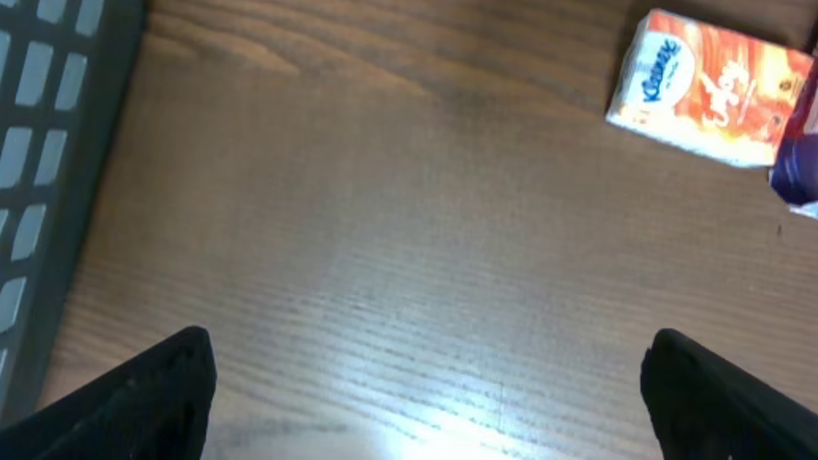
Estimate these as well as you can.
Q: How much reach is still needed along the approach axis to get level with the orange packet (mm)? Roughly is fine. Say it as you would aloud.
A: one hundred fifty-four millimetres
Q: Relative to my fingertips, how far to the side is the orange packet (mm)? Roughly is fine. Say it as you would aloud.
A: right by one hundred twenty-nine millimetres
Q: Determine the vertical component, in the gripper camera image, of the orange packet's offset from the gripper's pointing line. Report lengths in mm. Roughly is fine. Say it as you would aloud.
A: up by nine millimetres
